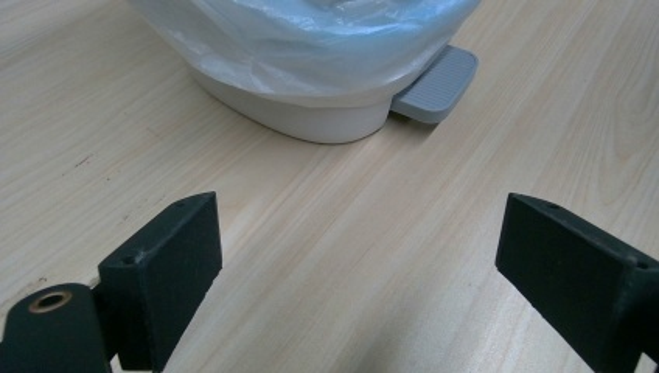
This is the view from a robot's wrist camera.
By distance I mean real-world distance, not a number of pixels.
Work out how far point column 641, row 268 is from point column 324, row 235. Round it.
14 centimeters
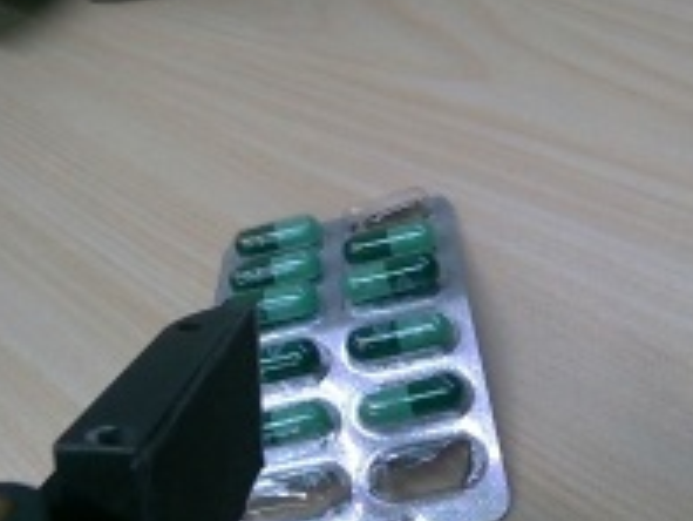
Work out how far point column 209, row 65 is from point column 585, row 491. Round it.
17 centimeters
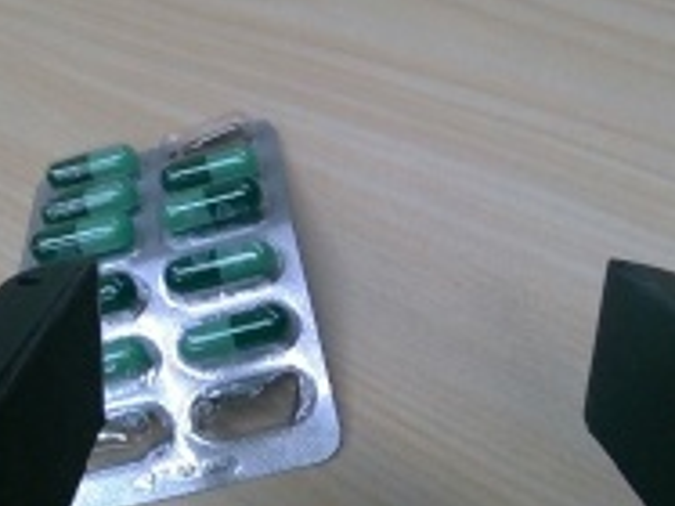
Work out how far point column 489, row 258 is from point column 55, row 41. Round it.
13 centimeters
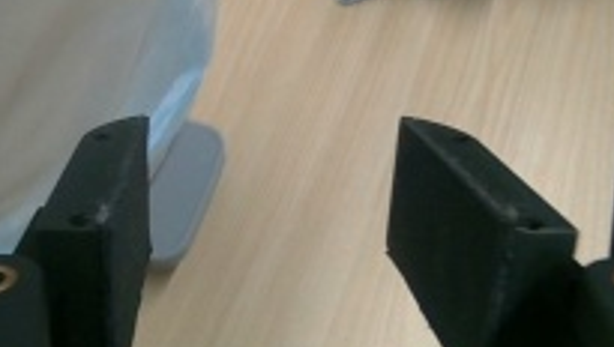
Work out how far point column 393, row 130 is from point column 304, row 300. Round it.
10 centimeters
